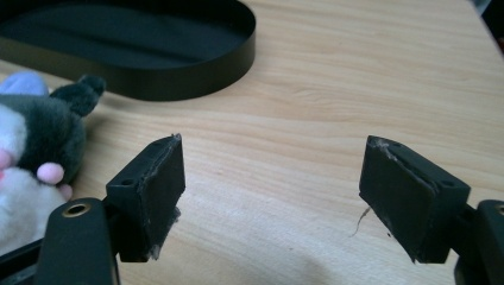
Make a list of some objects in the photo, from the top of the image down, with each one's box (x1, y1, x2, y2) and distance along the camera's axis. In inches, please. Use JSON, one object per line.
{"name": "black oval tray", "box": [0, 0, 256, 101], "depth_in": 10.0}
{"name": "gray and white plush toy", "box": [0, 71, 105, 253], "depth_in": 4.9}

